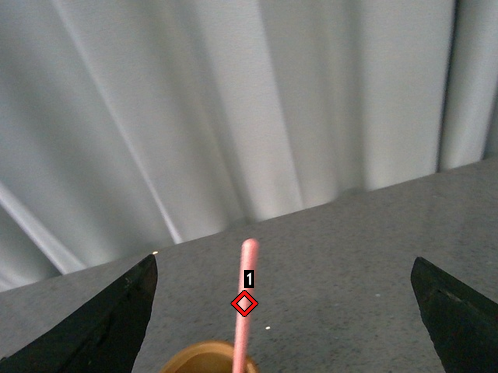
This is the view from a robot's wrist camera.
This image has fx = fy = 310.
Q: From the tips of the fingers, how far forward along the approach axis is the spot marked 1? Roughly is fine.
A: The remaining forward travel before the fingers are even with the spot marked 1 is 4cm.
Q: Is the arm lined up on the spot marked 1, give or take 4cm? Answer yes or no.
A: No
